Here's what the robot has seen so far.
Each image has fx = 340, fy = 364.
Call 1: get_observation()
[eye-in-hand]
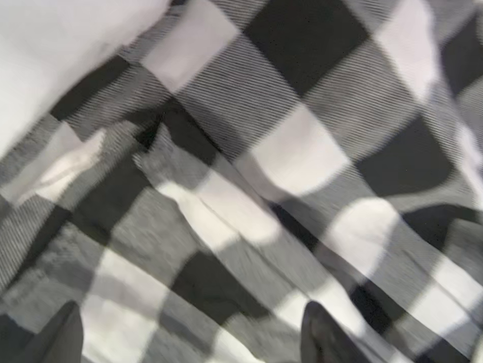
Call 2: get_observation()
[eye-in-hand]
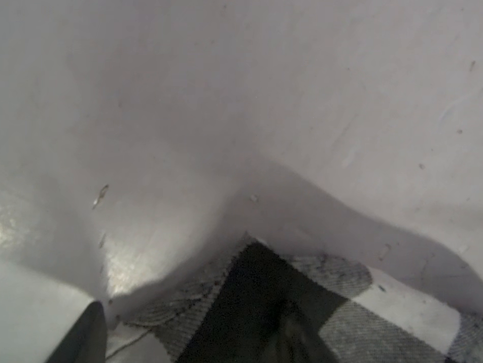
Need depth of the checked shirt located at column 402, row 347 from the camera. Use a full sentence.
Looking through the camera, the checked shirt located at column 402, row 347 is about 131 millimeters away.
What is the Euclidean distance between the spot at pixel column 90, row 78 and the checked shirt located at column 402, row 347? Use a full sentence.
The distance separating the spot at pixel column 90, row 78 and the checked shirt located at column 402, row 347 is roughly 128 millimeters.
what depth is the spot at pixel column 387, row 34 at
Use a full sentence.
The spot at pixel column 387, row 34 has a depth from the camera of 94 millimeters.
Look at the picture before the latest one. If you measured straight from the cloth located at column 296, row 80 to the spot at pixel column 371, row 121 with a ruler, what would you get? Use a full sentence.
The straight-line distance between the cloth located at column 296, row 80 and the spot at pixel column 371, row 121 is 38 millimeters.
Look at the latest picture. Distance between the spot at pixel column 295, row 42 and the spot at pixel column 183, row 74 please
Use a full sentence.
The segment joining the spot at pixel column 295, row 42 and the spot at pixel column 183, row 74 has a length of 30 millimeters.
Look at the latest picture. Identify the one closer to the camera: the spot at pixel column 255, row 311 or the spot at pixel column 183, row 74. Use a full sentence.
Out of the spot at pixel column 255, row 311 and the spot at pixel column 183, row 74, closest to the camera is the spot at pixel column 183, row 74.
